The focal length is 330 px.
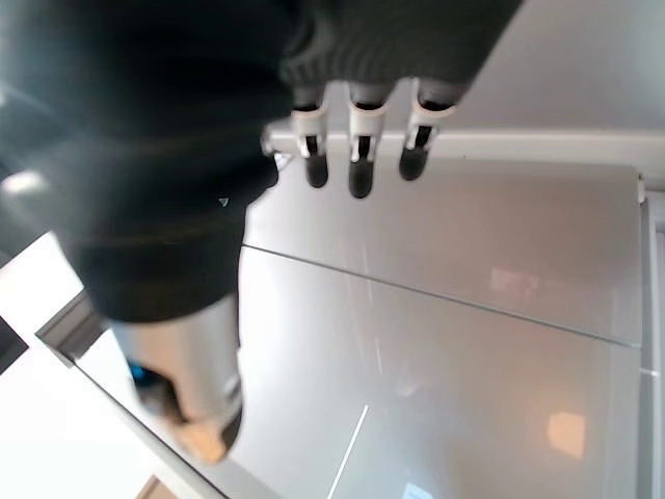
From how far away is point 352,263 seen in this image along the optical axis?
56.4 centimetres

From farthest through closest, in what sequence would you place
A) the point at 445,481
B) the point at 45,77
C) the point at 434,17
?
the point at 445,481, the point at 434,17, the point at 45,77

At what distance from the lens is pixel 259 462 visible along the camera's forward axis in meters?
0.404

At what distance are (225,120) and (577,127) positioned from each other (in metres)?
0.681

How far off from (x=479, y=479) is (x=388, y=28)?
39.1 cm

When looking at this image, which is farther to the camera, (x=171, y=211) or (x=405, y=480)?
(x=405, y=480)

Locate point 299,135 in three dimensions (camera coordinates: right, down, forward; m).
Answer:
(-0.009, -0.066, 0.166)

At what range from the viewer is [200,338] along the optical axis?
0.247 ft

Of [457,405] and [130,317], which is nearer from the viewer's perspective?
[130,317]

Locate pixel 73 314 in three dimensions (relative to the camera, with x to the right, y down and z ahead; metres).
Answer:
(-0.541, 0.109, 0.732)

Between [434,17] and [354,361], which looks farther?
[354,361]

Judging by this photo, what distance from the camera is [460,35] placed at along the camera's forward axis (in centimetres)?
7.4

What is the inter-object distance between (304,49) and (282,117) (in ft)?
0.048

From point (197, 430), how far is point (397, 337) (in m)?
0.393

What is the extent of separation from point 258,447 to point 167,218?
0.428m

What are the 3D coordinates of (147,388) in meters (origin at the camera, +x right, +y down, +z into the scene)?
(-0.040, 0.029, 0.077)

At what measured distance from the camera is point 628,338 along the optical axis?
0.365 m

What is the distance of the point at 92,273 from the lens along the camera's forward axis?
64 millimetres

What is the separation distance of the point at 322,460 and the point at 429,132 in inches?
14.47

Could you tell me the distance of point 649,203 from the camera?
479 mm

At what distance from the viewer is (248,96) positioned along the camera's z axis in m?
0.056

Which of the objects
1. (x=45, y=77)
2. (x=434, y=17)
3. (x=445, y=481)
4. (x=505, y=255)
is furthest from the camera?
(x=505, y=255)

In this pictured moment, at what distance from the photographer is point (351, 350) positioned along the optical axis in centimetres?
45.8
